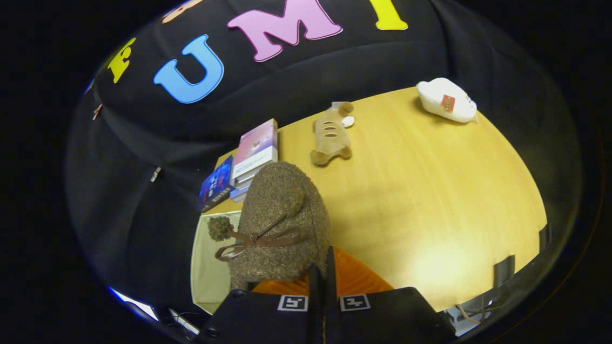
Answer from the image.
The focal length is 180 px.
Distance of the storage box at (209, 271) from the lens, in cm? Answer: 31.0
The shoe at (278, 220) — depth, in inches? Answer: 5.0
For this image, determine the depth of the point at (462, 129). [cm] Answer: 34.9
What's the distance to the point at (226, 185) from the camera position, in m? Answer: 0.574
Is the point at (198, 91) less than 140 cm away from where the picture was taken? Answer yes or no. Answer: yes
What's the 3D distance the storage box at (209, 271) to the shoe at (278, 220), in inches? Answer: 14.3
